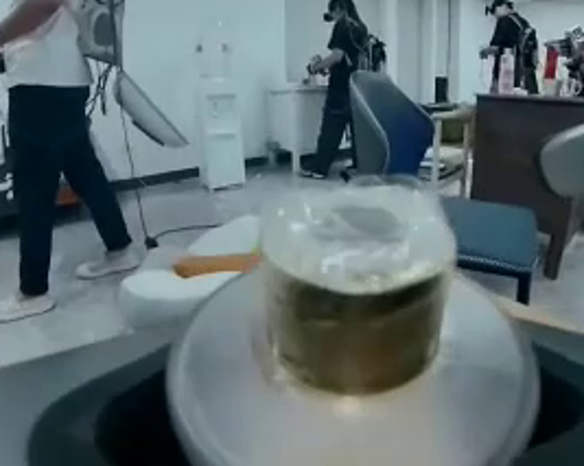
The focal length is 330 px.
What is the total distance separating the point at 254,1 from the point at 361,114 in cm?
292.3

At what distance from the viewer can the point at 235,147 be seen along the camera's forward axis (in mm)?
2650

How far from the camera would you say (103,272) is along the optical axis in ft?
5.151

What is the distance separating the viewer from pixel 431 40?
13.344ft

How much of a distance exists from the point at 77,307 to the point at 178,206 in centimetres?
118.0

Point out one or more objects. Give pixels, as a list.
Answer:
- small container (359, 285)

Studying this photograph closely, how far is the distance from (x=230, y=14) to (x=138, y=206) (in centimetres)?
194.3

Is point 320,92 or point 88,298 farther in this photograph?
point 320,92

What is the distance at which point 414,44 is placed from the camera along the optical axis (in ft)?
13.529

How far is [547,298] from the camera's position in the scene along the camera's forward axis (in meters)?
1.109

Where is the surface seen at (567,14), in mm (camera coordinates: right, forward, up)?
(4442, 3427, 3436)

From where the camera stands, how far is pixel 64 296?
1402 millimetres

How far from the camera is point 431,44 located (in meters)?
4.099

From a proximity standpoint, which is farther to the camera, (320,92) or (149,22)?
(320,92)

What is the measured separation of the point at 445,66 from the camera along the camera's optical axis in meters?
4.521

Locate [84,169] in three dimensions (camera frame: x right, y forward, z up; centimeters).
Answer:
(-90.3, 133.4, 23.9)

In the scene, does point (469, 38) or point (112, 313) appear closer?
point (112, 313)

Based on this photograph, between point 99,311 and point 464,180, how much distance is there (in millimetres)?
1720
